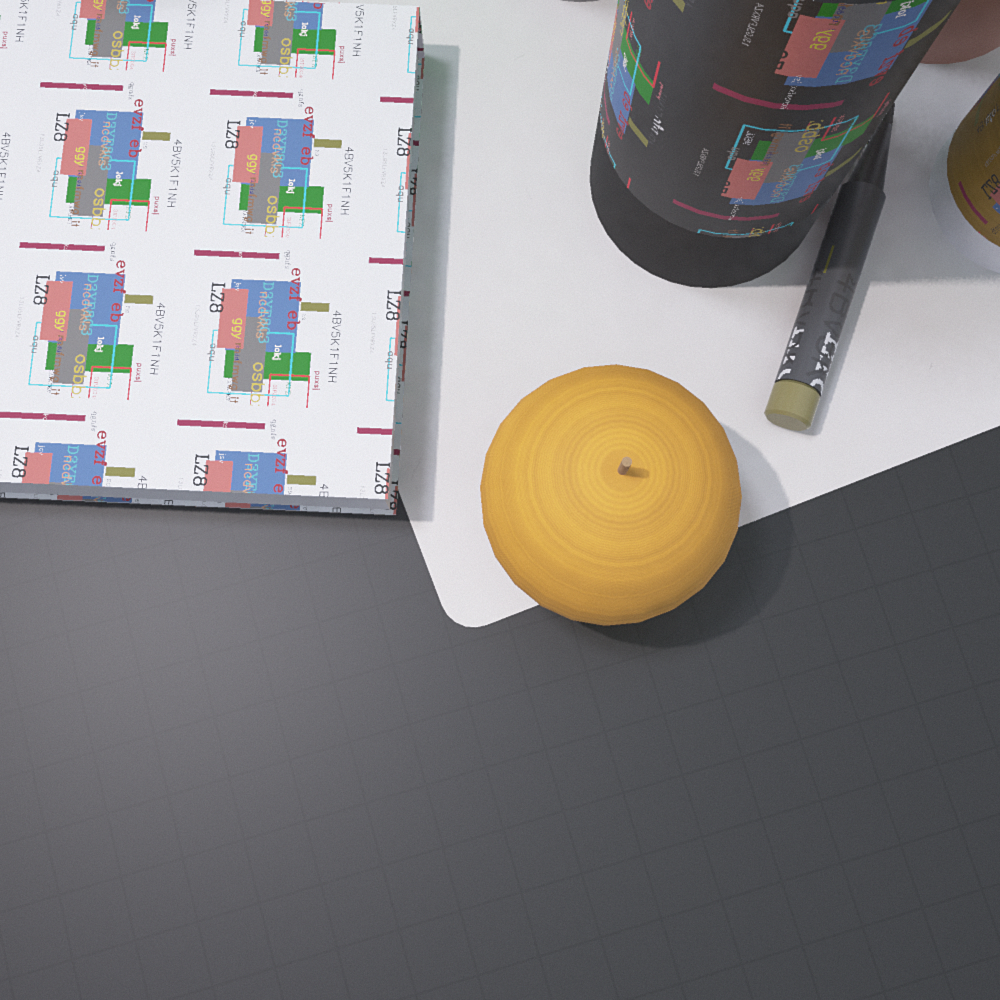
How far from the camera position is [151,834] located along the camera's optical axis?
335 mm

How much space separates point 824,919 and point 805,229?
205mm

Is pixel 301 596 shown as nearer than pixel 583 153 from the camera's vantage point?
Yes

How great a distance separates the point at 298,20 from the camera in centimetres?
35.2

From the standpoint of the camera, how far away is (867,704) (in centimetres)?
34.2

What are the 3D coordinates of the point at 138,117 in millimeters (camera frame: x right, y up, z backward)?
(-110, 117, -346)

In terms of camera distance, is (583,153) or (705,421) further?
(583,153)

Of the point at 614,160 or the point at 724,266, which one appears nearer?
the point at 614,160

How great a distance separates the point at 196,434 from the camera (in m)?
0.33

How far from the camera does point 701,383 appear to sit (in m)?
0.36

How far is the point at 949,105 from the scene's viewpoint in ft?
1.24

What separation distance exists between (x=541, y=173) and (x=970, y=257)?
141 millimetres

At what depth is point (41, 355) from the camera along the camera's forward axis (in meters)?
0.33

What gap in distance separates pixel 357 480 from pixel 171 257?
8.8cm

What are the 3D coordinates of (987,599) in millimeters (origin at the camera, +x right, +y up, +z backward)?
(150, -31, -348)

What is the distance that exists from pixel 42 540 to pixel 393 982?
0.557 ft

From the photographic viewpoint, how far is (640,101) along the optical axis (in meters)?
0.29
